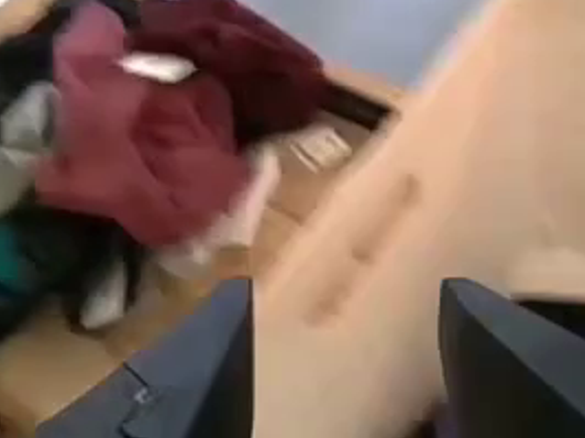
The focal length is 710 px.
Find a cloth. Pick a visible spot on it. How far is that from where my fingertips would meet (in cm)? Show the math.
Where the fingertips would meet: at (364, 303), depth ≈ 10.9 cm
Cloth: at (146, 168), depth ≈ 49.7 cm
Ahead = object depth - fingertip depth = 49.7 - 10.9 = 38.8 cm
Right of the fingertips ≈ -11.4 cm
Down from the fingertips ≈ -2.8 cm
Total distance = sqrt(ahead^2 + right^2 + down^2) = sqrt(38.8^2 + (-11.4)^2 + (-2.8)^2) = 40.5 cm
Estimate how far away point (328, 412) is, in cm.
33.2
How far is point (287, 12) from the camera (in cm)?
204.5
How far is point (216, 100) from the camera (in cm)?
56.5
